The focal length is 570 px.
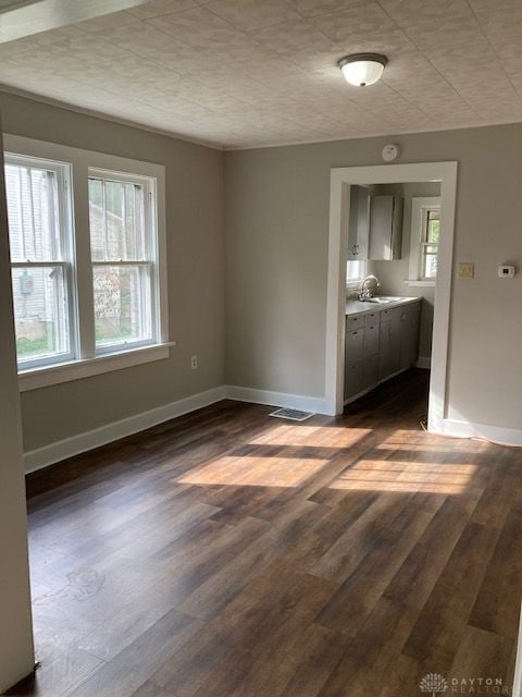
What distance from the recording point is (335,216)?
485 cm

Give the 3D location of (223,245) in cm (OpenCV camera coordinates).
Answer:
(-36, -98, 545)

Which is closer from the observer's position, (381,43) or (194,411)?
(381,43)

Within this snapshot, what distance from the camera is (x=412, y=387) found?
6.14 m

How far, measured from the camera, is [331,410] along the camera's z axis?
16.8ft

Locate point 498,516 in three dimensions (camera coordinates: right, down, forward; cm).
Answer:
(133, 94, 320)

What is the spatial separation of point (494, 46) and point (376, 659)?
2.60 m

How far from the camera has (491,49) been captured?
2.58 metres

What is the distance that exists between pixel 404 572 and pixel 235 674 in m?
1.00

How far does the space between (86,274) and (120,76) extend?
55.6 inches

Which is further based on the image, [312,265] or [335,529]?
[312,265]

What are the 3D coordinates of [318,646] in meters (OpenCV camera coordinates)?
(0.21, 1.12, 2.14)

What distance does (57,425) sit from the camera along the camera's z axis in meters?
3.91

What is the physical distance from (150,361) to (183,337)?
1.58 feet

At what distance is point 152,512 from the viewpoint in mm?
3209

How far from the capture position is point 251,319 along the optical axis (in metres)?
5.44

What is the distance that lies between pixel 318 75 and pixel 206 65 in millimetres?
587

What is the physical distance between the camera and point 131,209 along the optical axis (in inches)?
175

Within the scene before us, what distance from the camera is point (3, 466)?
1.85 meters

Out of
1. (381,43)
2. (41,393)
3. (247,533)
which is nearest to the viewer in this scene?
(381,43)

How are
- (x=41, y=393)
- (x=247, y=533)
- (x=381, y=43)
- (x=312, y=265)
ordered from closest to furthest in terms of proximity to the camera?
(x=381, y=43)
(x=247, y=533)
(x=41, y=393)
(x=312, y=265)

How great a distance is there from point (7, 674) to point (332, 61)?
288 centimetres

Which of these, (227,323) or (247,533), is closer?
(247,533)
